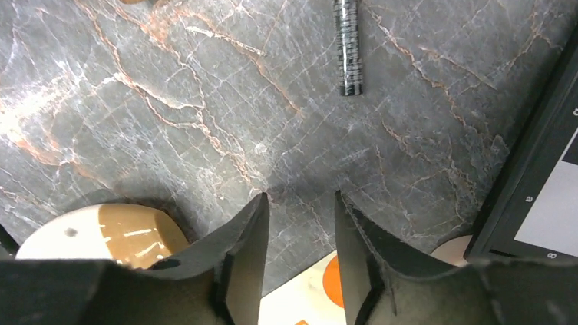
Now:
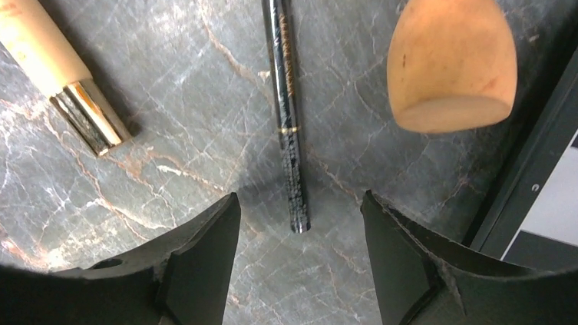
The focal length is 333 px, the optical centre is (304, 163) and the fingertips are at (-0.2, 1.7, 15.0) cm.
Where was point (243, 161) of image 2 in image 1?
[285, 16]
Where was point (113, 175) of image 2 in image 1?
[134, 41]
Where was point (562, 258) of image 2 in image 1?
out of view
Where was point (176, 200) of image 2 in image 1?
[205, 70]
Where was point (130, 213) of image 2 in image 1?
[153, 90]
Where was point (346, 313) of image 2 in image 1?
[394, 210]
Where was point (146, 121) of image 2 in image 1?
out of view
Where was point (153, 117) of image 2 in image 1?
out of view
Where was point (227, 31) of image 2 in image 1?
out of view
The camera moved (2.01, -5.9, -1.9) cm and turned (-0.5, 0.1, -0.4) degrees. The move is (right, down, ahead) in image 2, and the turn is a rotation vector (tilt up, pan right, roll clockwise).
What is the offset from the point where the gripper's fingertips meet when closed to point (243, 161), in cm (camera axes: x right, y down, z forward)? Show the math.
Same point in image 1: (285, 16)
Lens distortion: small
Corrected for the turn = (285, 16) rotated by (0.5, -0.1, 0.4) degrees = (285, 12)
Parallax in y = 12 - 161 = -149 px
Pixels from centre = 12 - 163 = -151 px
Depth = (focal length × move down - pixels from centre × move ahead) / parallax = (333 × (-5.9) - (-151) × (-1.9)) / (-149) = (-1964.7 - 286.9) / (-149) = -2251.6 / (-149) = 15.1 cm
Right of the camera = (x - centre x) × depth / focal length = (243 - 304) × 15.1 / 333 = -2.8 cm
Down from the camera = (y - centre y) × depth / focal length = (161 - 163) × 15.1 / 333 = -0.1 cm
From the fingertips = (right, down, depth) - fingertips = (-2.8, -0.1, 15.1) - (-0.2, 1.7, 15.0) = (-2.6, -1.8, 0.1) cm
Between the fingers? maybe
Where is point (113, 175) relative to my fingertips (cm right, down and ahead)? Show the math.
Same point in image 1: (134, 41)
Lens distortion: small
Corrected for the turn = (134, 41) rotated by (0.5, -0.1, 0.4) degrees = (134, 36)
Parallax in y = 36 - 175 = -139 px
Pixels from centre = 36 - 163 = -127 px
Depth = (focal length × move down - pixels from centre × move ahead) / parallax = (333 × (-5.9) - (-127) × (-1.9)) / (-139) = (-1964.7 - 241.3) / (-139) = -2206 / (-139) = 15.9 cm
Right of the camera = (x - centre x) × depth / focal length = (113 - 304) × 15.9 / 333 = -9.1 cm
Down from the camera = (y - centre y) × depth / focal length = (175 - 163) × 15.9 / 333 = 0.6 cm
From the fingertips = (right, down, depth) - fingertips = (-9.1, 0.6, 15.9) - (-0.2, 1.7, 15.0) = (-8.9, -1.1, 0.9) cm
Between the fingers? no
